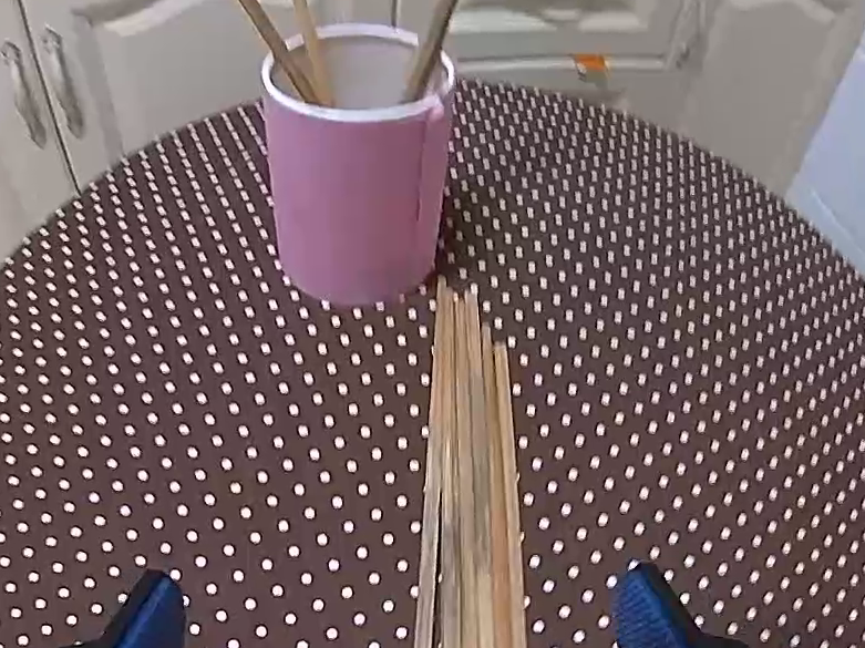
Which is at less depth: the cup or the round table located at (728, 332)? The cup
will need to grip the cup, how wide is it 7.6 centimeters
Please give distance of the cup located at (356, 180) from the round table. 21.0 centimeters
